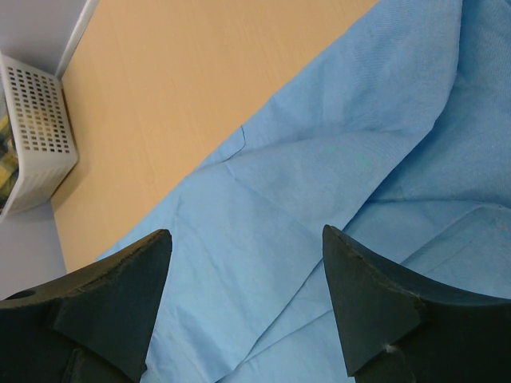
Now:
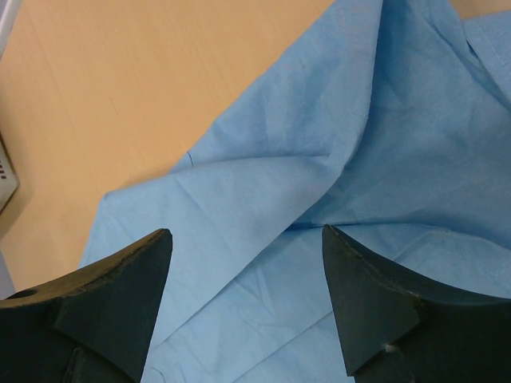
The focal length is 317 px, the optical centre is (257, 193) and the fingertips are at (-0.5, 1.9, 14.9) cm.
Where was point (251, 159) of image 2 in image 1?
[304, 132]
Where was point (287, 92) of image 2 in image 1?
[351, 61]
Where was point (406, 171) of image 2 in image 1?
[461, 150]
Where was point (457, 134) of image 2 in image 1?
out of view
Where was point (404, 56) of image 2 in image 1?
[472, 32]
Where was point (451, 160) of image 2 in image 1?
[509, 141]
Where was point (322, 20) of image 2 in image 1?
out of view
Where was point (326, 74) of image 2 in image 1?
[394, 43]
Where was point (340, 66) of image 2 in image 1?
[412, 33]
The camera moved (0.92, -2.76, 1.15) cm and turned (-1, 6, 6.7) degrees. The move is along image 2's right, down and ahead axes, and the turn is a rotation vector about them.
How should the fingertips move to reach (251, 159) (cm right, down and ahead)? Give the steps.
Match in image 1: (304, 132)
Lens distortion: small
Corrected for the turn = (304, 132) rotated by (1, -6, -6.7) degrees = (263, 124)
Shift in y = 124 - 159 = -35 px
Pixels from centre = 124 - 193 = -69 px
Depth = (focal length * move down - pixels from centre * move ahead) / shift = (317 * (-2.76) - (-69) * 1.15) / (-35) = (-874.92 - (-79.35)) / (-35) = -795.57 / (-35) = 22.7 cm
Right of the camera = (x - centre x) * depth / focal length = (251 - 257) * 22.7 / 317 = -0.4 cm
Down from the camera = (y - centre y) * depth / focal length = (159 - 193) * 22.7 / 317 = -2.4 cm
Offset = (right, down, depth) - fingertips = (-0.4, -2.4, 22.7) - (-0.5, 1.9, 14.9) = (0.1, -4.3, 7.8) cm
Between the fingers? no
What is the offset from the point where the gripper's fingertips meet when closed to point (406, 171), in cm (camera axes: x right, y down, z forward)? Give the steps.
Match in image 1: (461, 150)
Lens distortion: small
Corrected for the turn = (461, 150) rotated by (1, -6, -6.7) degrees = (411, 127)
Shift in y = 127 - 171 = -44 px
Pixels from centre = 127 - 193 = -66 px
Depth = (focal length * move down - pixels from centre * move ahead) / shift = (317 * (-2.76) - (-66) * 1.15) / (-44) = (-874.92 - (-75.9)) / (-44) = -799.02 / (-44) = 18.2 cm
Right of the camera = (x - centre x) * depth / focal length = (406 - 257) * 18.2 / 317 = 8.6 cm
Down from the camera = (y - centre y) * depth / focal length = (171 - 193) * 18.2 / 317 = -1.3 cm
Offset = (right, down, depth) - fingertips = (8.6, -1.3, 18.2) - (-0.5, 1.9, 14.9) = (9.1, -3.2, 3.3) cm
Between the fingers? no
